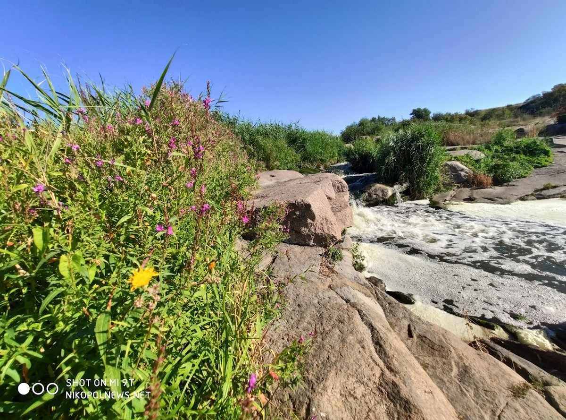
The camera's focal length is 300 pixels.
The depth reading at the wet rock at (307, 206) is 7.9 feet.
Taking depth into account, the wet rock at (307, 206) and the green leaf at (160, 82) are 5.0 feet apart.
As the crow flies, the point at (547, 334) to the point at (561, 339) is 0.2 feet.
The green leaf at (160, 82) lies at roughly 3.5 feet from the camera.
